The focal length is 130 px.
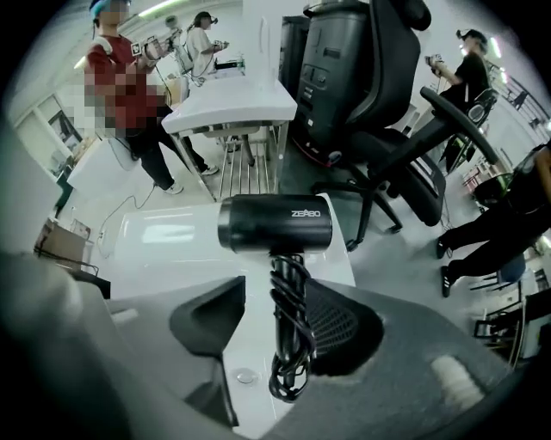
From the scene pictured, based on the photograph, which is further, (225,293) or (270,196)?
(270,196)

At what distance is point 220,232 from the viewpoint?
11.9 cm

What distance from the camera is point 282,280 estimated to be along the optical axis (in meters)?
0.113

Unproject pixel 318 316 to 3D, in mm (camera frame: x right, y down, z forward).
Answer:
(30, 71, 75)

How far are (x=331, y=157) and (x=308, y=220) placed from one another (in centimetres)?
89.9

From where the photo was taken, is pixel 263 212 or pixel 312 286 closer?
pixel 312 286

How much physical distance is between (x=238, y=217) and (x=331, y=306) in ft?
0.328

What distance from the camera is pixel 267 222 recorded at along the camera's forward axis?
4.68 inches

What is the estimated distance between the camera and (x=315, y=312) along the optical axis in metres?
0.081

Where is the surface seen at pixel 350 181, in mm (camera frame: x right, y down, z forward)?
(330, -150, 518)

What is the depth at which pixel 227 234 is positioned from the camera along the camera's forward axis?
0.386 feet

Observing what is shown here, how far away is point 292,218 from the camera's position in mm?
120

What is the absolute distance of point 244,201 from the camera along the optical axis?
0.126m

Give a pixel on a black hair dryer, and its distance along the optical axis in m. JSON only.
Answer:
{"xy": [275, 224], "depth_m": 0.119}

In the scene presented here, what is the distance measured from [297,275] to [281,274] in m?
0.015

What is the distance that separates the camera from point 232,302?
72 mm

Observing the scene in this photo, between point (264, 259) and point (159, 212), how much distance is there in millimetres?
200

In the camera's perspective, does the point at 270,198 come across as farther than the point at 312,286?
Yes
